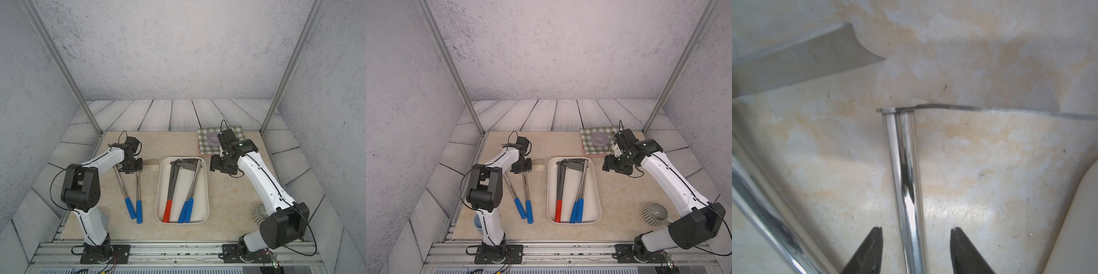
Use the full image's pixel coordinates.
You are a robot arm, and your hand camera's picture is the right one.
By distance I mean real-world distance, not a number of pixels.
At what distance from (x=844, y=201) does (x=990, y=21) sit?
173 mm

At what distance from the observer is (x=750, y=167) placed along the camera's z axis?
10.4 cm

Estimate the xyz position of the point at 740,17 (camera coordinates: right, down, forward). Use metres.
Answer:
(-0.113, -0.073, 0.099)

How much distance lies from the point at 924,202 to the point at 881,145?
0.062 meters

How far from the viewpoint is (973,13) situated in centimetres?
10.8

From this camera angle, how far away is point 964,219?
145 mm

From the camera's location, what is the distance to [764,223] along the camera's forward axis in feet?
0.344

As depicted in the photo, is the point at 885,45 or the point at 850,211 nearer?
the point at 885,45

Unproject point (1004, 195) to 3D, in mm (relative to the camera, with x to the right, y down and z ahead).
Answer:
(81, 50, 141)

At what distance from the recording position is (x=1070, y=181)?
0.464ft

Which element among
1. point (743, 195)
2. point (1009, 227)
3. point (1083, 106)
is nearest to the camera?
point (743, 195)

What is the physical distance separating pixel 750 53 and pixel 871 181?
4.72 inches

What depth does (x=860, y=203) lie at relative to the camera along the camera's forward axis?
0.442ft

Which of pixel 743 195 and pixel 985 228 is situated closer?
pixel 743 195

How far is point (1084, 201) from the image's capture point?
137 mm

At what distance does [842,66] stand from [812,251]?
0.462 feet

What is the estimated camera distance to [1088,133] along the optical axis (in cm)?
13.2
